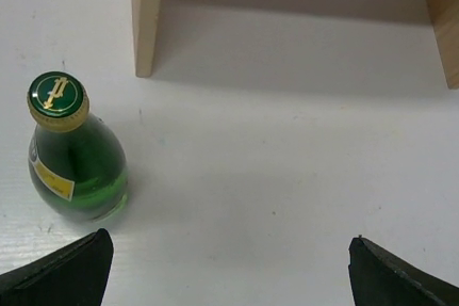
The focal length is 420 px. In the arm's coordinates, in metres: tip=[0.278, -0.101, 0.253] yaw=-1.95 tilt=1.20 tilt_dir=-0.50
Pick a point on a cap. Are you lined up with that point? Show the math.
Cap: pixel (56, 96)
Where the gripper would land if lowered vertically: (160, 291)
Gap right in the picture ≈ -0.075 m
Gap up in the picture ≈ 0.077 m
Picture right, in the arm's axes = (cos(yaw), sin(yaw)) = (cos(-1.95), sin(-1.95)) = (-0.370, -0.929)
Picture up, in the arm's axes = (-sin(yaw), cos(yaw)) = (0.929, -0.370)
Move = gap right × picture right + gap up × picture up = -0.075 × (-0.370, -0.929) + 0.077 × (0.929, -0.370) = (0.099, 0.041) m
New position = tip + move = (0.278, -0.101) + (0.099, 0.041) = (0.377, -0.060) m
Distance to move = √(0.099² + 0.041²) = 0.107 m
Lined up (within 0.02 m)? 0.107 ≥ 0.02, so no
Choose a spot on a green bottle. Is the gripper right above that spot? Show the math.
Green bottle: pixel (78, 162)
Where the gripper would land if lowered vertically: (160, 291)
Gap right in the picture ≈ -0.068 m
Gap up in the picture ≈ 0.065 m
Picture right, in the arm's axes = (cos(yaw), sin(yaw)) = (cos(-1.95), sin(-1.95)) = (-0.370, -0.929)
Picture up, in the arm's axes = (-sin(yaw), cos(yaw)) = (0.929, -0.370)
Move = gap right × picture right + gap up × picture up = -0.068 × (-0.370, -0.929) + 0.065 × (0.929, -0.370) = (0.086, 0.039) m
New position = tip + move = (0.278, -0.101) + (0.086, 0.039) = (0.364, -0.062) m
Distance to move = √(0.086² + 0.039²) = 0.094 m
Lined up (within 0.02 m)? 0.094 ≥ 0.02, so no
